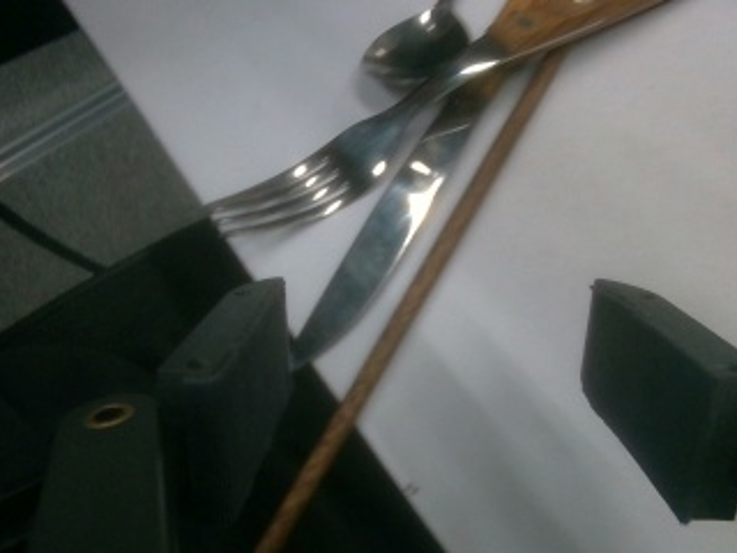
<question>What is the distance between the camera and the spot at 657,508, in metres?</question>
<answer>0.111m.</answer>
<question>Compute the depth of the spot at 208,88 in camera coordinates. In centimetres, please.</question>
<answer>19.0cm.</answer>
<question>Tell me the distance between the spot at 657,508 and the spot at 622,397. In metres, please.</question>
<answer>0.050m.</answer>
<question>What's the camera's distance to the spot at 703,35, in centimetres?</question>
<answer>17.2cm.</answer>
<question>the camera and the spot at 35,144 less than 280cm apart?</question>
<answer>Yes.</answer>
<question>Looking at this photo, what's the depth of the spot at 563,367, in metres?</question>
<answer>0.128m.</answer>
